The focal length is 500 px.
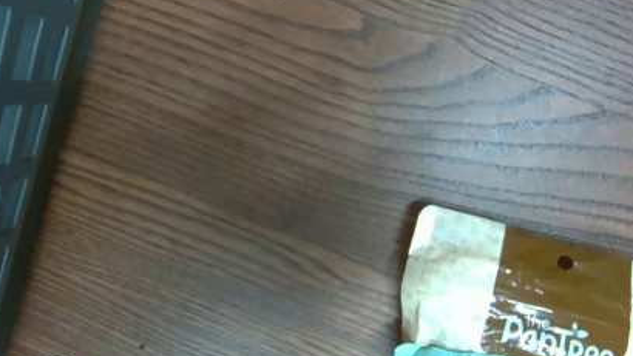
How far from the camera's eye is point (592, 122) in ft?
0.84

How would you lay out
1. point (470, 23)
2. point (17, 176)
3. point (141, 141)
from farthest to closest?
point (141, 141)
point (470, 23)
point (17, 176)

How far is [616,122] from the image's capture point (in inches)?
10.06

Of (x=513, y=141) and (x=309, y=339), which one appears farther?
(x=309, y=339)

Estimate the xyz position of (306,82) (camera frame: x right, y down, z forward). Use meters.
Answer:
(-0.005, -0.050, 0.267)

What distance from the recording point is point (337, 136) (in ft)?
0.88

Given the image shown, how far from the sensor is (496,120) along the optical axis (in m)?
0.26

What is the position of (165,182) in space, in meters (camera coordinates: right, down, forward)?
(-0.083, 0.003, 0.279)

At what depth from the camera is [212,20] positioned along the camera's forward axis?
0.878 ft

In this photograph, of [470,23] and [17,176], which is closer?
[17,176]

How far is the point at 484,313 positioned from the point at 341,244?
8.2 centimetres

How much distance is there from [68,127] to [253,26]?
0.382ft

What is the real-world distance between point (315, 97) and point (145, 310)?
156 mm

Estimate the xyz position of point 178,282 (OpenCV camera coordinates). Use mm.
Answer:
(-79, 60, 285)

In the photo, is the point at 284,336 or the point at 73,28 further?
the point at 284,336

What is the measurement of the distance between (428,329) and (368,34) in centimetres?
15.3

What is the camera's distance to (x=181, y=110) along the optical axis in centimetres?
27.4

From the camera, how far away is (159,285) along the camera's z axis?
0.938 ft

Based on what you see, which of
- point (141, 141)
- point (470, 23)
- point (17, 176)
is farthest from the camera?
point (141, 141)

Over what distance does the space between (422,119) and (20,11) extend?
182mm

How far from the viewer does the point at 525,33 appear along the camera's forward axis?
25.5 centimetres

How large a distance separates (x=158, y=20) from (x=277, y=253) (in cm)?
13.9

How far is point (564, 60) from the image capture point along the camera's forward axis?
10.04 inches
